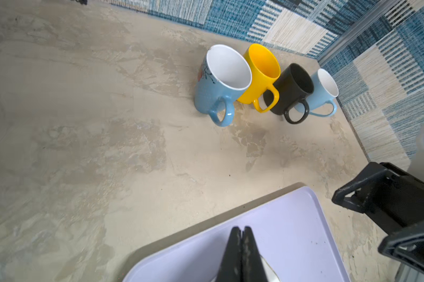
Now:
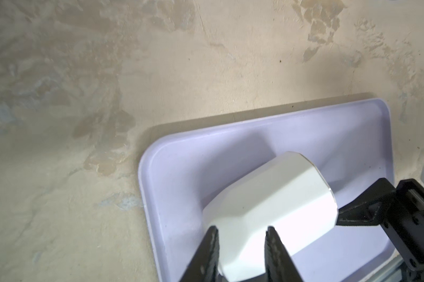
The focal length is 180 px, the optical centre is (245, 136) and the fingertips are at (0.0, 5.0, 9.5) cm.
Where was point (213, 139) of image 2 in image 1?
[182, 252]
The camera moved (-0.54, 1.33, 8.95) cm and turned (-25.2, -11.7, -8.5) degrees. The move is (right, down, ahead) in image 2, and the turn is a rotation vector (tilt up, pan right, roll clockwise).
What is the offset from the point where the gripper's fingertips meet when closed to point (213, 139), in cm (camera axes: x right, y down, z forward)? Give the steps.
In image 1: (182, 252)
Lens distortion: small, but non-square pixels can throw off triangulation
Depth by eye ~ 19.7 cm
Right of the camera = (x - centre x) * depth / focal length = (213 - 245) * 19.7 / 180 = -3.5 cm
Down from the camera = (y - centre y) * depth / focal length = (139 - 136) * 19.7 / 180 = 0.3 cm
From the fingertips = (right, down, depth) - fingertips = (-3.5, 0.3, 19.7) - (0.0, 5.0, 9.5) = (-3.5, -4.7, 10.2) cm
Would closing now pinch that exact spot? no
